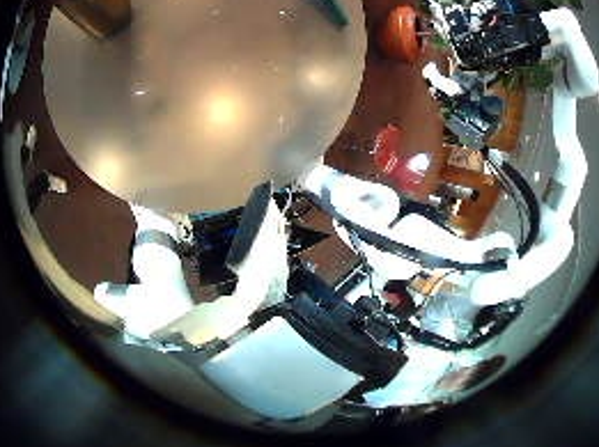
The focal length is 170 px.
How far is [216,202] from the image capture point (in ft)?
1.285

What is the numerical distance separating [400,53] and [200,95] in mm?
1889

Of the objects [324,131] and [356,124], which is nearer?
[324,131]

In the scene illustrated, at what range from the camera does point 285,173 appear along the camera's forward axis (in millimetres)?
444

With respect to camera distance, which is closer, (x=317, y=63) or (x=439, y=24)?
(x=439, y=24)

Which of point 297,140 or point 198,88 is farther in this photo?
point 297,140

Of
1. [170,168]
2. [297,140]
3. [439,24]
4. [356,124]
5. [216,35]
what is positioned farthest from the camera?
[356,124]

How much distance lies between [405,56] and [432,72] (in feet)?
5.775

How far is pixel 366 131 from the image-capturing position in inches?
66.60

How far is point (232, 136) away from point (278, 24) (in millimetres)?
273

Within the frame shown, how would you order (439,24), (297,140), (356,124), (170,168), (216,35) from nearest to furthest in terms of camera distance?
(439,24)
(216,35)
(170,168)
(297,140)
(356,124)

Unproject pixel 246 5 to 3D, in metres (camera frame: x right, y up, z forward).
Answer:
(-0.128, 0.379, 0.140)

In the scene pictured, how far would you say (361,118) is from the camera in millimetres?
1527

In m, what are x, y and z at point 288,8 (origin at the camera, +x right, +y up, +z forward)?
(-0.043, 0.435, 0.168)

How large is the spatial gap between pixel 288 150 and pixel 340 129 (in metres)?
0.192

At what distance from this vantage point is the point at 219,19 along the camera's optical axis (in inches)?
5.71

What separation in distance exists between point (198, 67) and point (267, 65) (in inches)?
5.71

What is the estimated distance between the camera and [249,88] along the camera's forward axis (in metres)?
0.266

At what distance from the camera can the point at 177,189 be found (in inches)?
12.82

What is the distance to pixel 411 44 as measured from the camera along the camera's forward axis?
0.776 m

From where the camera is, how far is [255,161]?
379 mm

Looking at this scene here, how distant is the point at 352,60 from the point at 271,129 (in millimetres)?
342

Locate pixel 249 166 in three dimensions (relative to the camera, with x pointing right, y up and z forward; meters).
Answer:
(-0.115, 0.119, 0.377)
